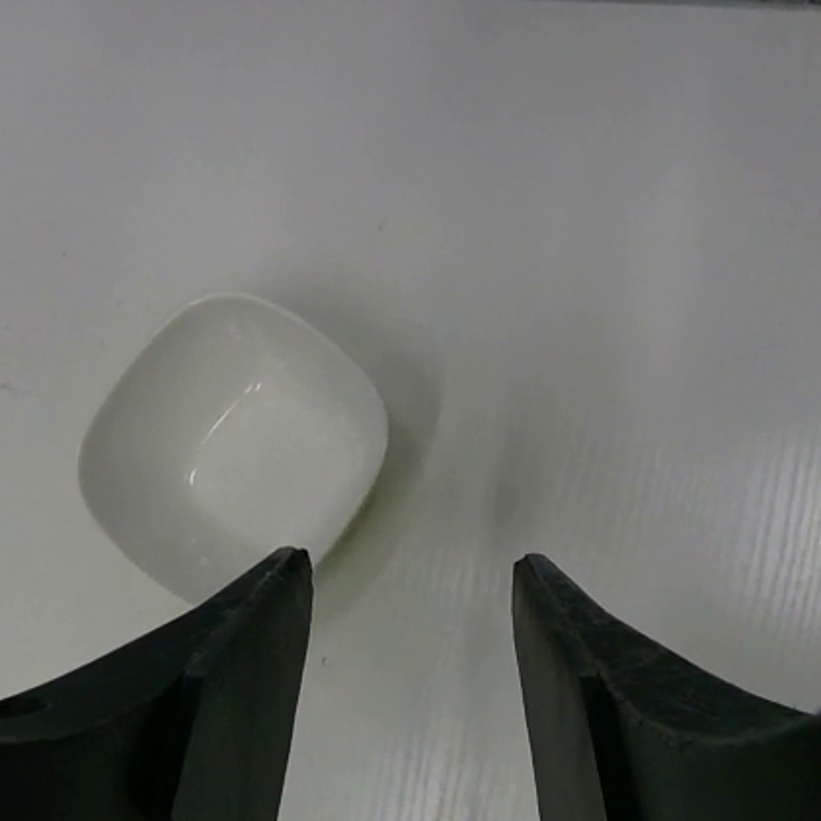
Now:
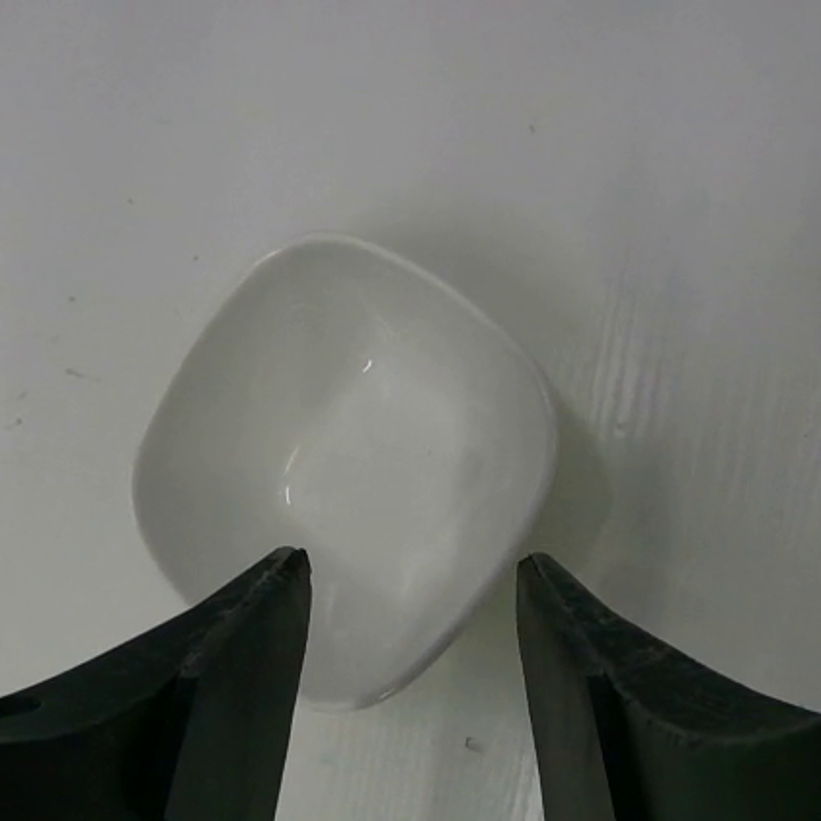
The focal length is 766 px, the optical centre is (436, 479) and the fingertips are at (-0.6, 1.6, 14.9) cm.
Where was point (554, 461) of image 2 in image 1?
[384, 457]
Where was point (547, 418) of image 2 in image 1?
[384, 427]
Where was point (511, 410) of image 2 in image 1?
[362, 422]
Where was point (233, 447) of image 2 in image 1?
[153, 444]
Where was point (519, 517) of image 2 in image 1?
[361, 496]
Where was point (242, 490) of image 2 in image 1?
[159, 476]
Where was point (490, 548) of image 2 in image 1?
[340, 518]
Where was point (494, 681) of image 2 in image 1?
[335, 616]
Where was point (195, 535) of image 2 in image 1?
[124, 508]
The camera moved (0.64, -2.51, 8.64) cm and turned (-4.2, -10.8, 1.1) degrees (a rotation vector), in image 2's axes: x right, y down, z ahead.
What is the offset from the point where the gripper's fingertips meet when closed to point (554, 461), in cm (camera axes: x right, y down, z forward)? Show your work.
Same point in image 1: (384, 457)
Lens distortion: small
Corrected for the turn = (384, 457) rotated by (4.2, 10.8, -1.1) degrees = (528, 400)
Parallax in y = 400 - 461 = -61 px
Pixels from centre = 400 - 479 = -79 px
Depth = (focal length × move down - pixels from centre × move ahead) / parallax = (766 × (-2.51) - (-79) × 8.64) / (-61) = (-1922.66 - (-682.56)) / (-61) = -1240.1 / (-61) = 20.3 cm
Right of the camera = (x - centre x) × depth / focal length = (554 - 436) × 20.3 / 766 = 3.1 cm
Down from the camera = (y - centre y) × depth / focal length = (461 - 479) × 20.3 / 766 = -0.5 cm
Offset = (right, down, depth) - fingertips = (3.1, -0.5, 20.3) - (-0.6, 1.6, 14.9) = (3.7, -2.1, 5.4) cm
Between the fingers? no
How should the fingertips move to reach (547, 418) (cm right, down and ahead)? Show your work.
Same point in image 1: (384, 427)
Lens distortion: small
Corrected for the turn = (384, 427) rotated by (4.2, 10.8, -1.1) degrees = (528, 369)
Parallax in y = 369 - 418 = -49 px
Pixels from centre = 369 - 479 = -110 px
Depth = (focal length × move down - pixels from centre × move ahead) / parallax = (766 × (-2.51) - (-110) × 8.64) / (-49) = (-1922.66 - (-950.4)) / (-49) = -972.26 / (-49) = 19.8 cm
Right of the camera = (x - centre x) × depth / focal length = (547 - 436) × 19.8 / 766 = 2.9 cm
Down from the camera = (y - centre y) × depth / focal length = (418 - 479) × 19.8 / 766 = -1.6 cm
Offset = (right, down, depth) - fingertips = (2.9, -1.6, 19.8) - (-0.6, 1.6, 14.9) = (3.5, -3.2, 4.9) cm
Between the fingers? no
